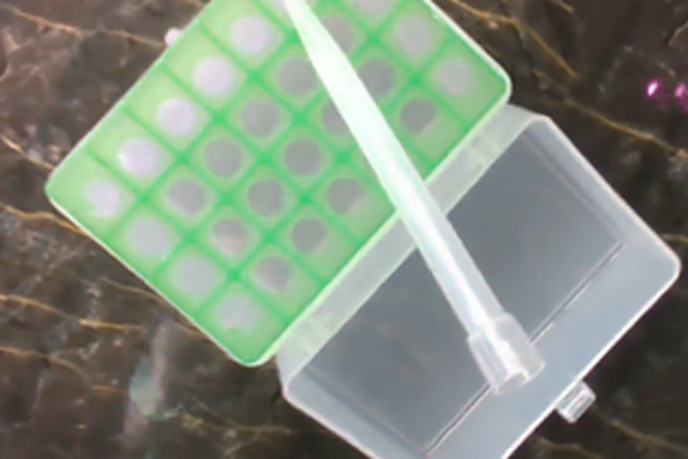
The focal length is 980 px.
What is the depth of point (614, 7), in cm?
43.8
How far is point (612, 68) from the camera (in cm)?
44.1
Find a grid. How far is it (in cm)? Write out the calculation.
Pixel: (217, 182)
Edge pixels: (177, 39), (381, 227)
Size in pixels = √((381 - 177)² + (227 - 39)²) = 277 px
Real size ≈ 8.4 cm
Distance from the camera = focal length × real size / size in pixels = 980 × 8.4 / 277 = 29.7 cm
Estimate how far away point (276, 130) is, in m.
0.306
